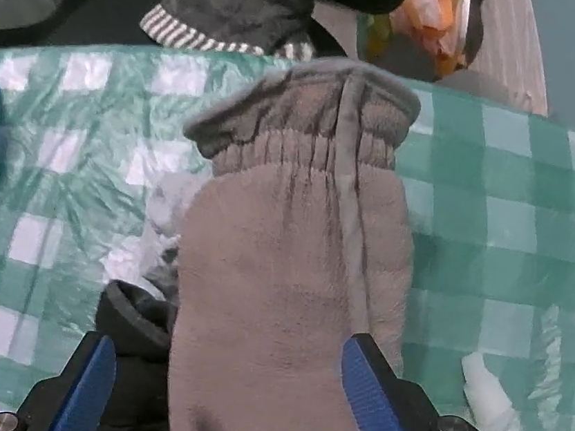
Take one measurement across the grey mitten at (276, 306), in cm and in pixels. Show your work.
Physical span: about 8.2 cm
Opposite edges: (179, 300), (403, 315)
Span in pixels = sqrt((403 - 179)^2 + (315 - 300)^2) = 225 px
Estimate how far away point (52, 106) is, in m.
0.27
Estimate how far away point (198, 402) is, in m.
0.15
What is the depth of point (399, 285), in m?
0.14
